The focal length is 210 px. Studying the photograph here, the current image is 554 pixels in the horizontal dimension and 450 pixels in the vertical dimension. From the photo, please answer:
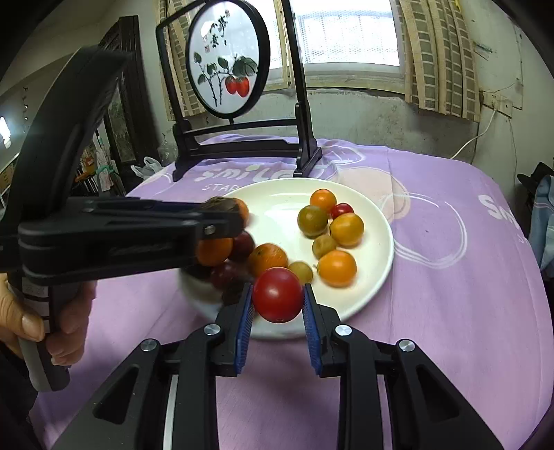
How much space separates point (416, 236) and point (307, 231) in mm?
144

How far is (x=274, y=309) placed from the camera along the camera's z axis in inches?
4.03

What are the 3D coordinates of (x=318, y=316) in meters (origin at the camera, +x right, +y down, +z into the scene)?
(0.018, 0.035, 0.088)

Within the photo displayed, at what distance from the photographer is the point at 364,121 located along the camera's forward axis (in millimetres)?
830

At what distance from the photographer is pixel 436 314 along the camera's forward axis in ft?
0.517

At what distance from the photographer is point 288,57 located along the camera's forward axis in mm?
764

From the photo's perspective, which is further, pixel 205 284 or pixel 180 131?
pixel 180 131

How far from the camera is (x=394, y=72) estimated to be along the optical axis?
2.048 ft

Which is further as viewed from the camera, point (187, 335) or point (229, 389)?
point (187, 335)

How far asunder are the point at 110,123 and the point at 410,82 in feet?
6.681

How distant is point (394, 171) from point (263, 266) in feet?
1.030

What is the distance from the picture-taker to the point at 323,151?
0.471 metres

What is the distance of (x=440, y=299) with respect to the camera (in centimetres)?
16.6

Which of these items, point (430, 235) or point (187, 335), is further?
point (430, 235)

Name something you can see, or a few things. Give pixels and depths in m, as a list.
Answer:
- shiny red cherry tomato (277, 293): 0.103 m

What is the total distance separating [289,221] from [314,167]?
18.7 cm

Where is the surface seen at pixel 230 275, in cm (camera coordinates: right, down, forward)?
(-4.7, 4.0, 20.7)

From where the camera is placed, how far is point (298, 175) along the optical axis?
377 mm
